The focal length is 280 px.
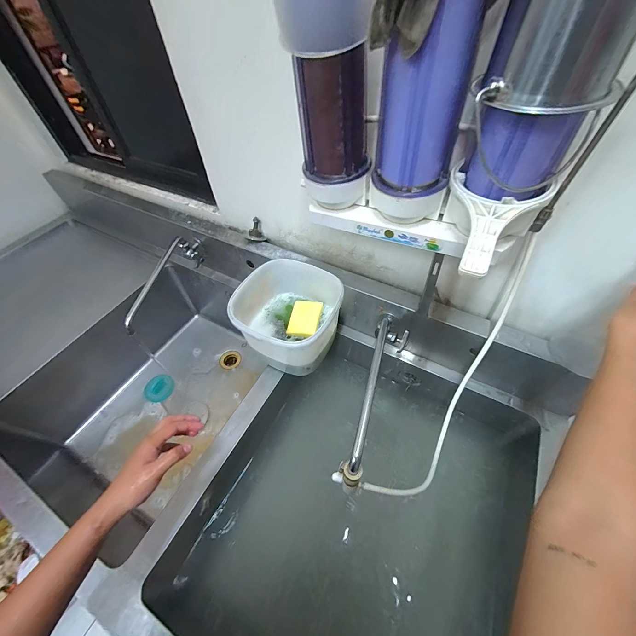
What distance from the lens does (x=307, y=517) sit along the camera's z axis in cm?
61.3

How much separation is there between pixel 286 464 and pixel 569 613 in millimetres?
561

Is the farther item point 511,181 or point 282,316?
point 282,316

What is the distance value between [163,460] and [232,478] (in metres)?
0.318

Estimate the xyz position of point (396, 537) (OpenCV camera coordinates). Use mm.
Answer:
(162, 449, 582)

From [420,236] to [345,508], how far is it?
0.573 m

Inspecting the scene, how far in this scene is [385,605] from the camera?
522 millimetres

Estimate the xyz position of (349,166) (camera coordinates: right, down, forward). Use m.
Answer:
(0.048, -0.230, 0.432)

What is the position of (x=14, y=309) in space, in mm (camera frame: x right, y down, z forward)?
(-933, -26, 875)

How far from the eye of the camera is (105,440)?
34.02 inches

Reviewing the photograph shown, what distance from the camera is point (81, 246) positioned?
0.970m

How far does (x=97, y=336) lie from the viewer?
0.849 metres

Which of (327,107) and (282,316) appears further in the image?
(282,316)

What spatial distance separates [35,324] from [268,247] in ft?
2.650

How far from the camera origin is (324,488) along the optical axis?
0.641 m

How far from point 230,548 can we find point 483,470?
569mm

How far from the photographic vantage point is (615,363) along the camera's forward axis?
1.104 feet

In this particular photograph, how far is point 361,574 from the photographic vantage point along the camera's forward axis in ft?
1.799

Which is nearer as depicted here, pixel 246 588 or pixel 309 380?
pixel 246 588

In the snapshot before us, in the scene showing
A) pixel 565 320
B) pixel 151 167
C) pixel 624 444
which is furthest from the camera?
pixel 151 167

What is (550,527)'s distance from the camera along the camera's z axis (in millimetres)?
249

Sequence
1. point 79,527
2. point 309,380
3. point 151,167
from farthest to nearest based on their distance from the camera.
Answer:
point 151,167 → point 309,380 → point 79,527

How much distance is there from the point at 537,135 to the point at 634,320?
0.867 feet
